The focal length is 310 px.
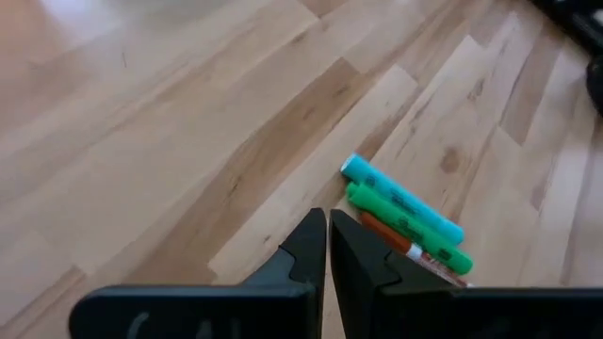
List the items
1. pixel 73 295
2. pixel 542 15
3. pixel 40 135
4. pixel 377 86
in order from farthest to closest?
1. pixel 542 15
2. pixel 377 86
3. pixel 40 135
4. pixel 73 295

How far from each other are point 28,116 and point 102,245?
0.098 metres

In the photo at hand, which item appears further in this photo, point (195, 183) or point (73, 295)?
point (195, 183)

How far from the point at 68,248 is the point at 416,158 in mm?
280

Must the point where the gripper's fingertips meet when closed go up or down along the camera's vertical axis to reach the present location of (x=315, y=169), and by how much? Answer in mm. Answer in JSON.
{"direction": "up", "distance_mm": 22}

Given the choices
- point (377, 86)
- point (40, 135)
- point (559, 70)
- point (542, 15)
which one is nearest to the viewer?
point (40, 135)

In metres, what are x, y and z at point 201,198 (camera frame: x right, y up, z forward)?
(-0.071, -0.018, 0.213)

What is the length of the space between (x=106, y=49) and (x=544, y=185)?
45.3cm

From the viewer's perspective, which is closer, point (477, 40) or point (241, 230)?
point (241, 230)

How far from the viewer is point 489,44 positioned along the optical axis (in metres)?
0.413

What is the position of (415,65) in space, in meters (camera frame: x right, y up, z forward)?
(0.126, 0.121, 0.344)

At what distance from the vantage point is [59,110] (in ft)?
0.664

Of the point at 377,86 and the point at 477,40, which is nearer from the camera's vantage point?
the point at 377,86

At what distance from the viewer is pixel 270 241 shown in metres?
0.219

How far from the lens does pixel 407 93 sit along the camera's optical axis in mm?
323

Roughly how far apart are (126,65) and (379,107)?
8.73 inches

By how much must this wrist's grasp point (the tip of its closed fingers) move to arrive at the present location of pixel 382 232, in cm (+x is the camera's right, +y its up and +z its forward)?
(5.3, -2.8, 13.2)

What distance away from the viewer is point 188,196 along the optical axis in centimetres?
21.1

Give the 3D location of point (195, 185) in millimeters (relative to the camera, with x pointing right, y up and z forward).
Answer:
(-76, -10, 215)

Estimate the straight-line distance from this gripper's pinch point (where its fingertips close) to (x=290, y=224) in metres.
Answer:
0.122

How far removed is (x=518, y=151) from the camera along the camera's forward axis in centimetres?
35.2

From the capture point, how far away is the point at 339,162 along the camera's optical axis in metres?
0.263

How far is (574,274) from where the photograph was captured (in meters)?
0.309

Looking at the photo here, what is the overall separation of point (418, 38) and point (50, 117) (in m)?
0.369

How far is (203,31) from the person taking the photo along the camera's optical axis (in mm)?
263

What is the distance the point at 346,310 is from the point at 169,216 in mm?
156

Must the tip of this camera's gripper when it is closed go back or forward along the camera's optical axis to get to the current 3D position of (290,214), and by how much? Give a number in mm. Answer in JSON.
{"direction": "forward", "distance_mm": 121}
